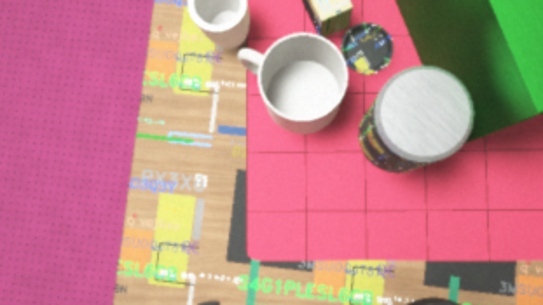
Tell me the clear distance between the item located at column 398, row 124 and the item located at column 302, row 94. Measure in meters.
0.025
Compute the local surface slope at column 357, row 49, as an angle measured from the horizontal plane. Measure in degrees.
2
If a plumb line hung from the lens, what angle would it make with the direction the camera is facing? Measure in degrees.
8
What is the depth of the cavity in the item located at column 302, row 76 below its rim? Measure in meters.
0.067
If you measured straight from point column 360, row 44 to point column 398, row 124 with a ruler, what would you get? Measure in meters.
0.149
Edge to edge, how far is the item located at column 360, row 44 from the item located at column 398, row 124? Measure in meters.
0.028
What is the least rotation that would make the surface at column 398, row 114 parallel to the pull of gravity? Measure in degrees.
90
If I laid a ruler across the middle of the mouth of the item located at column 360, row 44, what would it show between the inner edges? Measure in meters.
0.046
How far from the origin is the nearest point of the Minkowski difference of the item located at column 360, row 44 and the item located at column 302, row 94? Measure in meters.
0.015
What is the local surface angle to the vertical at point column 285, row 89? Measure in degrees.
90
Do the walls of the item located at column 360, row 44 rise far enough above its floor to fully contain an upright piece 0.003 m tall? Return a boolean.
True
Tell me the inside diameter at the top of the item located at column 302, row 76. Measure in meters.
0.073
